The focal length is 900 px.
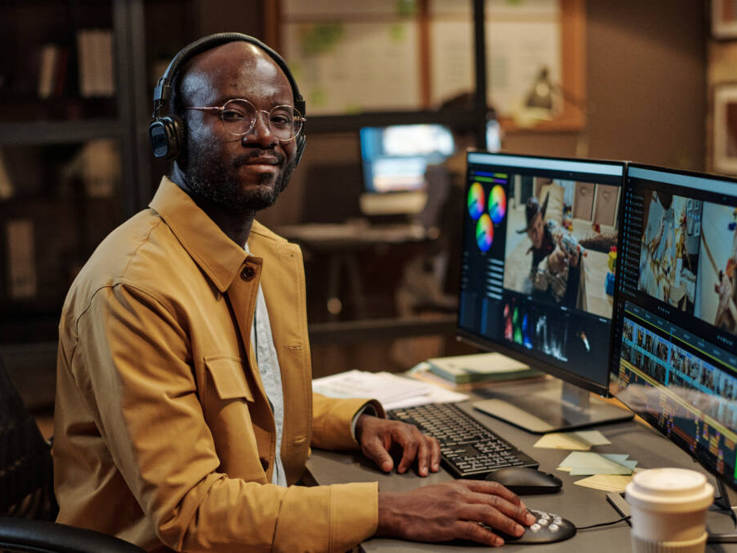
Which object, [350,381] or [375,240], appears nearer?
[350,381]

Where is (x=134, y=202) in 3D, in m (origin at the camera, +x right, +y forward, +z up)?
(-0.84, 3.27, 0.27)

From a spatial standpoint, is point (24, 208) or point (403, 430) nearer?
point (403, 430)

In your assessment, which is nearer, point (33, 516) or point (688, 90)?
point (33, 516)

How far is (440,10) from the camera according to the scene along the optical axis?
553 centimetres

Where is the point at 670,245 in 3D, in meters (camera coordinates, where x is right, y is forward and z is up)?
(0.43, 1.26, 0.04)

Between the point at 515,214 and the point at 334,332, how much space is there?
1.66 m

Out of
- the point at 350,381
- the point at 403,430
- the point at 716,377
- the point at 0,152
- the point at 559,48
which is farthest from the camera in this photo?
the point at 559,48

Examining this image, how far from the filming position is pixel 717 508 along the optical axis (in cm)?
126

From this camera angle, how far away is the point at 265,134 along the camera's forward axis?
1.45 metres

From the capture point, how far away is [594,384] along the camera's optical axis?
1.55 m

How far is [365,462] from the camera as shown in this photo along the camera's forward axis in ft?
5.16

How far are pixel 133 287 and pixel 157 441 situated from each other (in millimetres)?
218

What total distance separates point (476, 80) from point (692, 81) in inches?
129

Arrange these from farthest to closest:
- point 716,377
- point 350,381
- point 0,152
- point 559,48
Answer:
1. point 559,48
2. point 0,152
3. point 350,381
4. point 716,377

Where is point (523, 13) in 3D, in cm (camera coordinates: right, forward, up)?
(98, 567, 166)

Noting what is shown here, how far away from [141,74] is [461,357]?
175cm

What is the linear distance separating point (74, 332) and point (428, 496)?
1.82ft

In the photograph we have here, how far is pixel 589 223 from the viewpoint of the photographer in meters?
1.54

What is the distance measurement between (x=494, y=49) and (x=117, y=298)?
4.78 metres

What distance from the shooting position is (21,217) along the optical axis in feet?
16.0

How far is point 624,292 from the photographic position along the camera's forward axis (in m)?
1.42

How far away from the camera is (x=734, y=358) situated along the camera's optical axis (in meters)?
1.08
